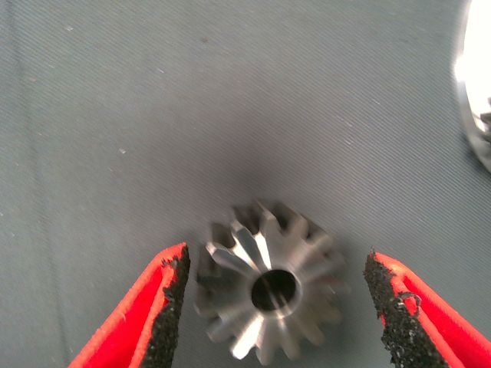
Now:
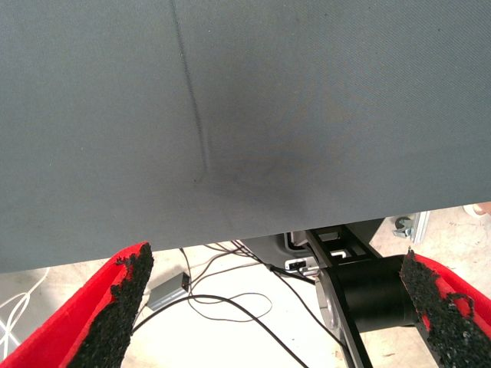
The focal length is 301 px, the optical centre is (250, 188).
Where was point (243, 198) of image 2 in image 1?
out of view
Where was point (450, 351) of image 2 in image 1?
on the gripper
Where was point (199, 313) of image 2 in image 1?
out of view
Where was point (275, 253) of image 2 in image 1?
out of view
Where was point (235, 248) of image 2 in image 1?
out of view
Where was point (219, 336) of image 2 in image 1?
out of view
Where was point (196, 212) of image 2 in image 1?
out of view
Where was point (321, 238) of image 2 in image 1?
out of view
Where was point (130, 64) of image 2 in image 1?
out of view
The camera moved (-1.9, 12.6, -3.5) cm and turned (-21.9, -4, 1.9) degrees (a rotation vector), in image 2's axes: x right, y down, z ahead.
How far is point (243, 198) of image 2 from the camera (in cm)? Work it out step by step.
Same point in image 1: out of view, so can't triangulate
Depth by eye ~ 24.4 cm
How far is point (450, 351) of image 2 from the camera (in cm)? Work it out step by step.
Same point in image 1: it moves with the camera, so can't triangulate
Depth by eye ~ 7.3 cm
